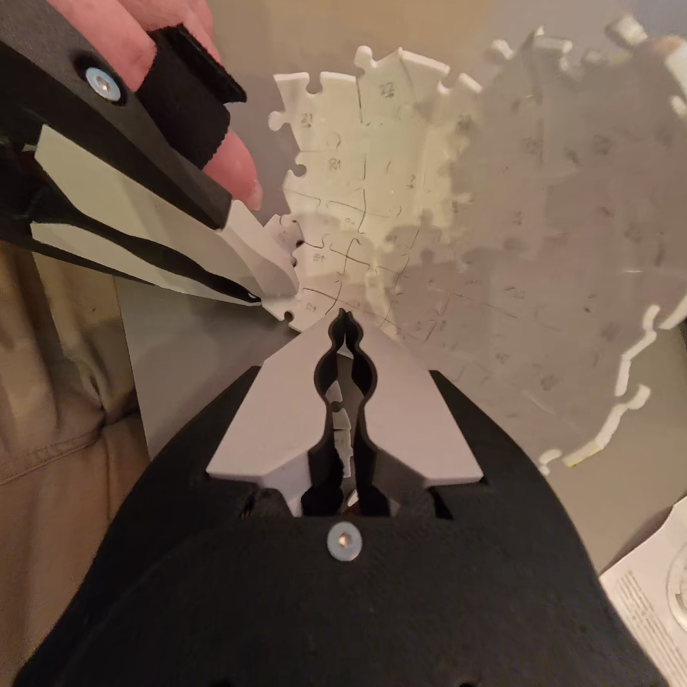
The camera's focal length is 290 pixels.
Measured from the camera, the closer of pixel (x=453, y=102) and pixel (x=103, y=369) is pixel (x=453, y=102).
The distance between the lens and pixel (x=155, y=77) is 72 millimeters.
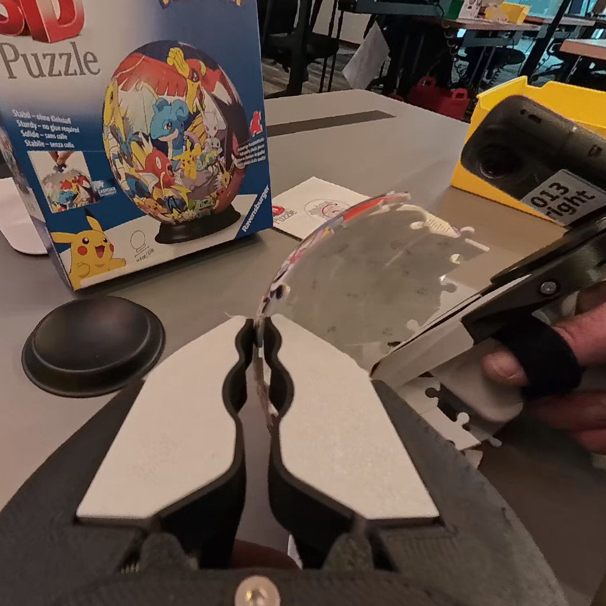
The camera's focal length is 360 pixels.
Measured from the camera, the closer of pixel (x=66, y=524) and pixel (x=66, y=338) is pixel (x=66, y=524).
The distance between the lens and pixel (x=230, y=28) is 285 millimeters.
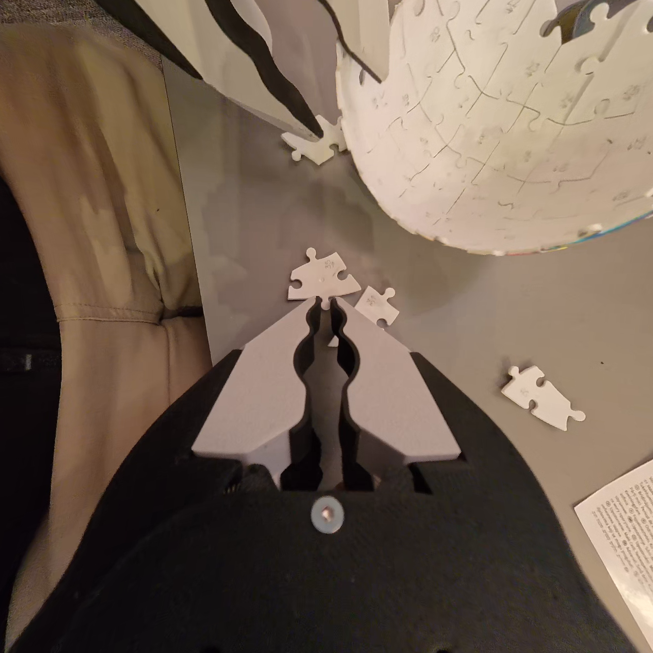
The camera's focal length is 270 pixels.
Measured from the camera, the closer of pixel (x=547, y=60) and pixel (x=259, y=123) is pixel (x=547, y=60).
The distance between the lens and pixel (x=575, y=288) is 162 millimeters.
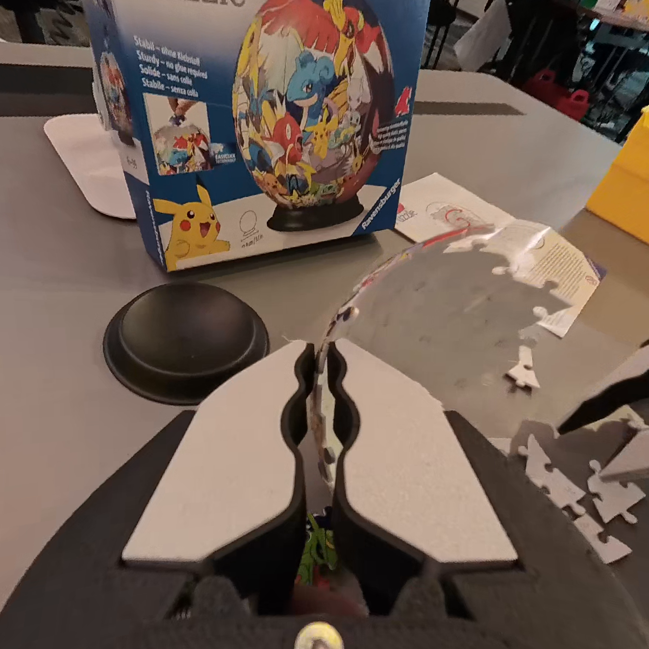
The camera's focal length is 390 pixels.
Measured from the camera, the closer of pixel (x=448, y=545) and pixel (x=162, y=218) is pixel (x=448, y=545).
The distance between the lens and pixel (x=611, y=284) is 387 millimeters.
